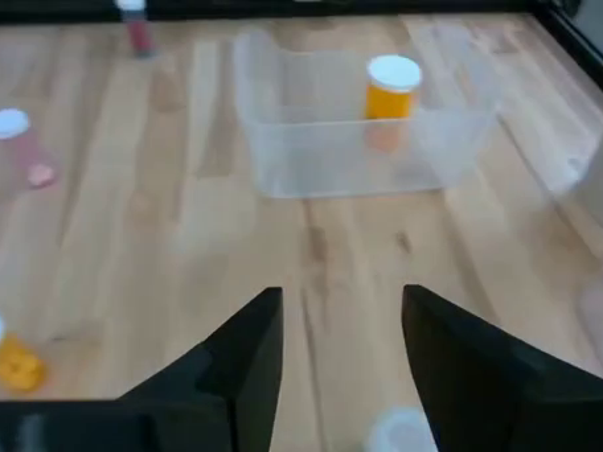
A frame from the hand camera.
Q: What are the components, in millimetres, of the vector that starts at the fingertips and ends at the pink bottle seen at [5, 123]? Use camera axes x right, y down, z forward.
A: (-235, -103, 204)
